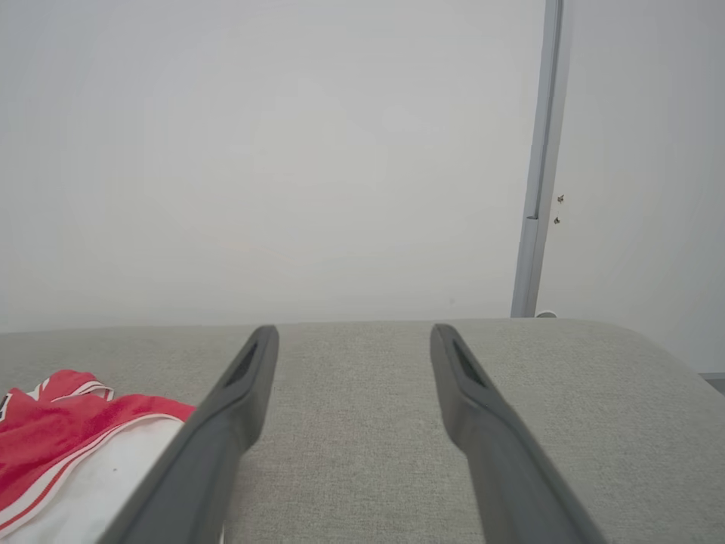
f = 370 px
What's the z-distance of the spot at x=456, y=127 from the camera?
559 millimeters.
At what distance from the camera does the spot at x=571, y=459 appear?
286 millimeters.
How far does the camera sit from the spot at x=412, y=454?
291 millimeters.
I want to know how far the spot at x=53, y=387 is from the camera.
341 millimeters.
I'd like to know which is nearer the camera: the spot at x=634, y=72 or the spot at x=671, y=234.
The spot at x=634, y=72.
Where along the depth axis is the spot at x=372, y=258, counting from the camera?
637 millimeters.
What's the straight distance from the spot at x=456, y=127 over to the spot at x=53, y=387?
586 millimeters.
I'd like to know the distance between the spot at x=412, y=454 and the spot at x=571, y=459.
118 millimeters.
